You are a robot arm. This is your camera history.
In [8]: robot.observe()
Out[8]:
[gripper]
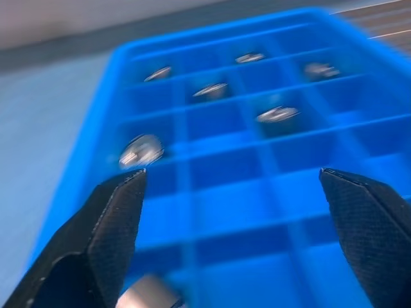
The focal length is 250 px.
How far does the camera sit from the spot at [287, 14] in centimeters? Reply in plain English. Around 25.8 centimeters.
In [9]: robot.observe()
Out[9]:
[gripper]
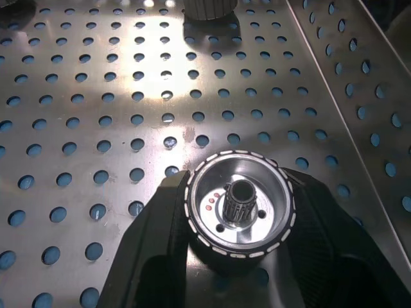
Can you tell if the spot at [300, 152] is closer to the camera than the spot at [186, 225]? No.
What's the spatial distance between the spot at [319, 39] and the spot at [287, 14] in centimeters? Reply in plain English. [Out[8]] Approximately 4.2 centimeters.
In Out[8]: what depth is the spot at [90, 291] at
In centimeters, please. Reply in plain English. 6.2 centimeters, roughly.
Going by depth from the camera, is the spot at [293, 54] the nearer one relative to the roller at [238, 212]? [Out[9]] No.
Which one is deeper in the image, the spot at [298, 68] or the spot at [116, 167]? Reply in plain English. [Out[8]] I'd go with the spot at [298, 68].
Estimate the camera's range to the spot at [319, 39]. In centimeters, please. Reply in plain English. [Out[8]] The depth is 25.1 centimeters.
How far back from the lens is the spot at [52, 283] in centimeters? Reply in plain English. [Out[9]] It's roughly 8.8 centimeters from the lens.
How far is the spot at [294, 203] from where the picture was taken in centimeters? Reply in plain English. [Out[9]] I'd estimate 8.6 centimeters.
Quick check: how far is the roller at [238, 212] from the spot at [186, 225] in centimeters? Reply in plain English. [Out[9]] Close to 2.1 centimeters.
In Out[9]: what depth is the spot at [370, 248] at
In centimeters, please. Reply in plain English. Around 6.3 centimeters.
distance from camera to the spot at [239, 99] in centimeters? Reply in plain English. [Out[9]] The spot at [239, 99] sits about 13.4 centimeters away.
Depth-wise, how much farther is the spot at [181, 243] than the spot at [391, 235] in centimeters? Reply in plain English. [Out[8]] Looks like 6.3 centimeters.
